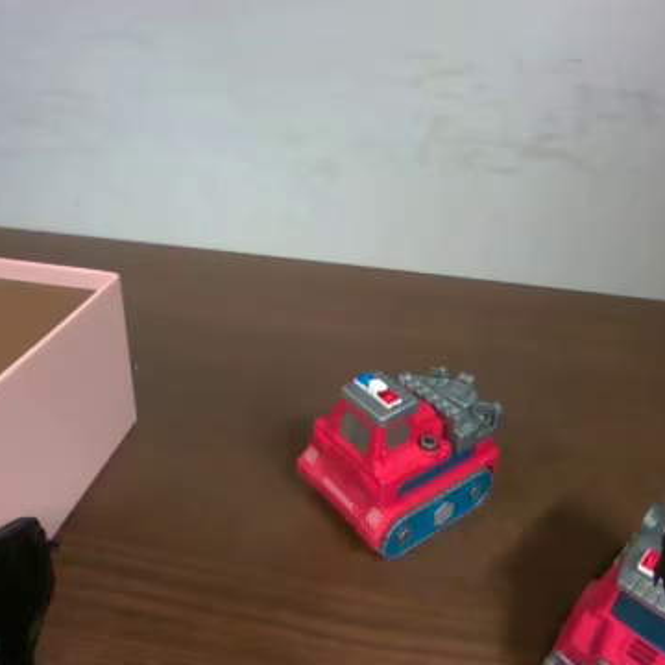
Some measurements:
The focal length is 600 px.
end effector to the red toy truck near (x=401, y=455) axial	6.5 in
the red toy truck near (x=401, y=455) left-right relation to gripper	right
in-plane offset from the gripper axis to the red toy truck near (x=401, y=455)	1.1 in to the right, 4.0 in down
